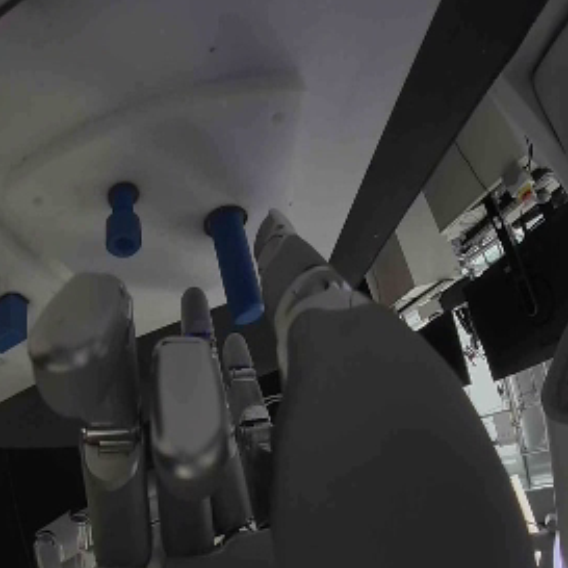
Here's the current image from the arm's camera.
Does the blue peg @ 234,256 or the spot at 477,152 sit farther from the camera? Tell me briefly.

The farther one is the spot at 477,152.

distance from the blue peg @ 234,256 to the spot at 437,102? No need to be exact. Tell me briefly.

About 0.12 m.

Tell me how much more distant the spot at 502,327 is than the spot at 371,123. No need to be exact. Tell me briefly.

0.72 m more distance.

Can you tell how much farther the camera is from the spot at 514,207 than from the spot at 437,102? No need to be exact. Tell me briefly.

Estimated 0.68 m.

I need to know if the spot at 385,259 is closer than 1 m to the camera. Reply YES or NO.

NO.

